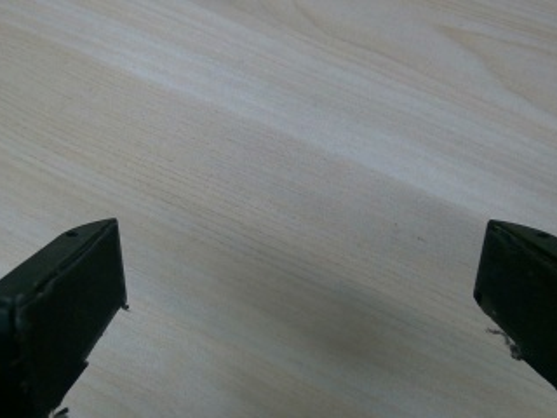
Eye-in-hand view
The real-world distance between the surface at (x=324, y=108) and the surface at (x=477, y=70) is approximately 6 cm.
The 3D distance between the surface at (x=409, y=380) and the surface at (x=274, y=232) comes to 7 cm.
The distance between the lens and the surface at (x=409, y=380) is 13 cm.
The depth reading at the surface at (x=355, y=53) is 16 cm.
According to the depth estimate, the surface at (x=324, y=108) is 15 cm from the camera.
